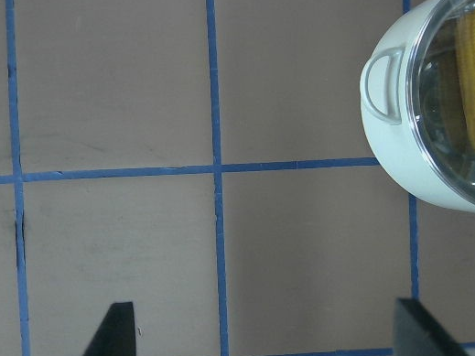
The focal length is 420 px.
What's the sideways correction so the jaws line up with the pot at (390, 147)? Estimate: 0.155 m right.
In the robot's wrist image, does the tool tip move up or down to aim at the pot at (390, 147)? It's up.
How much farther forward along the tool axis is the pot at (390, 147) than the fingertips? Roughly 0.282 m ahead of the tips.
